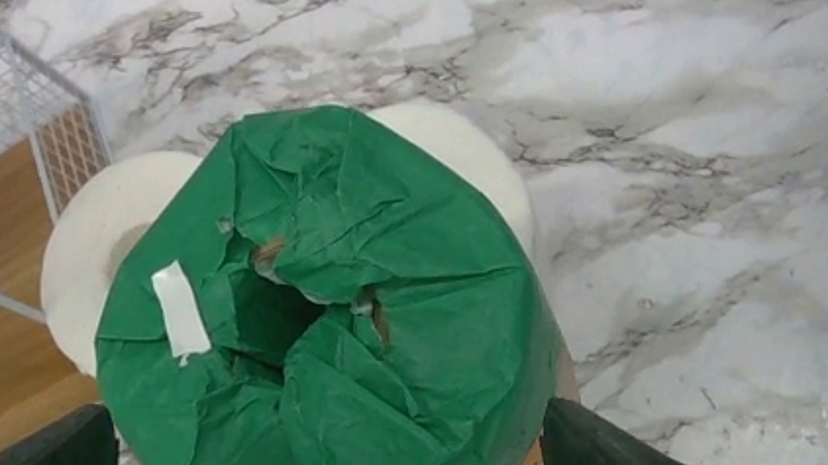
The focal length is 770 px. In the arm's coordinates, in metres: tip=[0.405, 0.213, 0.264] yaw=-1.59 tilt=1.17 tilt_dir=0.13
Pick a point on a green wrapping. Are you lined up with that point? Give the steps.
Green wrapping: at (358, 414)
Where the gripper would land, going straight down: (348, 430)
Gap right in the picture ~ 0.002 m
Gap up in the picture ~ 0.003 m
Picture right, in the arm's axes = (cos(yaw), sin(yaw)) = (cos(-1.59), sin(-1.59)) = (-0.019, -1.000)
Picture up, in the arm's axes = (-sin(yaw), cos(yaw)) = (1.000, -0.019)
Move = gap right * picture right + gap up * picture up = 0.002 * (-0.019, -1.000) + 0.003 * (1.000, -0.019) = (0.003, -0.002) m
Target = tip + move = (0.405, 0.213) + (0.003, -0.002) = (0.408, 0.211) m
Distance to move = sqrt(0.003**2 + (-0.002)**2) = 0.004 m
Lined up (within 0.02 m)? 0.004 < 0.02, so yes
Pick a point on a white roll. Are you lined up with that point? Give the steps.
White roll: at (112, 208)
Where the gripper would land, going straight down: (348, 430)
Gap right in the picture ~ -0.152 m
Gap up in the picture ~ 0.120 m
Picture right, in the arm's axes = (cos(yaw), sin(yaw)) = (cos(-1.59), sin(-1.59)) = (-0.019, -1.000)
Picture up, in the arm's axes = (-sin(yaw), cos(yaw)) = (1.000, -0.019)
Move = gap right * picture right + gap up * picture up = -0.152 * (-0.019, -1.000) + 0.120 * (1.000, -0.019) = (0.123, 0.150) m
Target = tip + move = (0.405, 0.213) + (0.123, 0.150) = (0.528, 0.363) m
Distance to move = sqrt(0.123**2 + 0.150**2) = 0.194 m
Lined up (within 0.02 m)? 0.194 >= 0.02, so no
